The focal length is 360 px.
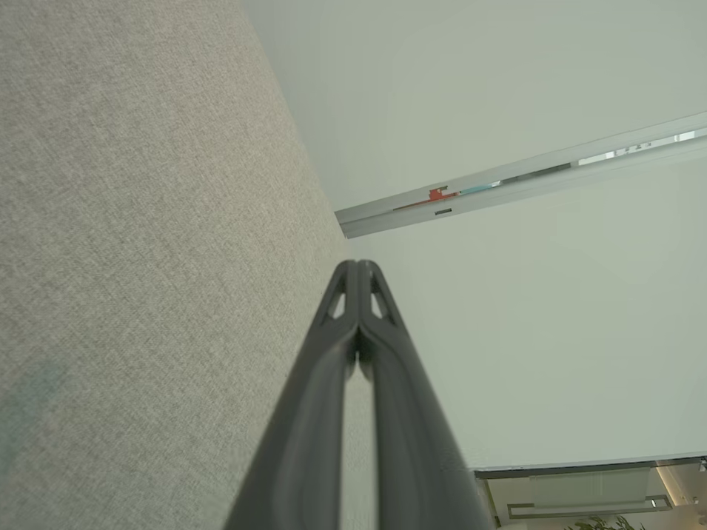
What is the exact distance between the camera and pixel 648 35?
1.803 ft

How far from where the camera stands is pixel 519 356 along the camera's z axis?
0.956 meters

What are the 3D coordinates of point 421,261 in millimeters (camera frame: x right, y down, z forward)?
(158, -9, 844)

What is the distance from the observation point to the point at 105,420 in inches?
5.85

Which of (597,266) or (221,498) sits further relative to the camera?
(597,266)

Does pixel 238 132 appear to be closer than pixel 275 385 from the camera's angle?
No

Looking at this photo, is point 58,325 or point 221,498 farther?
point 221,498

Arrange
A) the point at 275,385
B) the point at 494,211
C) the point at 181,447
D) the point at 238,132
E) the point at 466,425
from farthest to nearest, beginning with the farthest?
the point at 466,425
the point at 494,211
the point at 238,132
the point at 275,385
the point at 181,447

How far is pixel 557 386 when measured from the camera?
3.265ft

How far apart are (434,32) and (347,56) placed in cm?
15.4

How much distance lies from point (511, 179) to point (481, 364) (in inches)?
20.58

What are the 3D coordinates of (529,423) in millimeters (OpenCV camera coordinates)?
(525, 471, 1091)

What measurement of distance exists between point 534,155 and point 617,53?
0.199 metres

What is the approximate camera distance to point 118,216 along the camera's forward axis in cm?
16.7

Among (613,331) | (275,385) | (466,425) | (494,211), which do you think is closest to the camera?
(275,385)

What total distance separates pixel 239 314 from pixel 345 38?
58.0 centimetres

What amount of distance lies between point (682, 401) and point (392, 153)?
1.021 m

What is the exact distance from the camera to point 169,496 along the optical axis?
0.169 meters

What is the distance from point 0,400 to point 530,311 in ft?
3.073

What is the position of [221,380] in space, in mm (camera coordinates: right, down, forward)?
(-77, 67, 210)

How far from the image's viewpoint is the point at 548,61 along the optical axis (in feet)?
1.945

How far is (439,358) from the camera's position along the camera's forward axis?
1001mm

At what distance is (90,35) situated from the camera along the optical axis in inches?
6.68
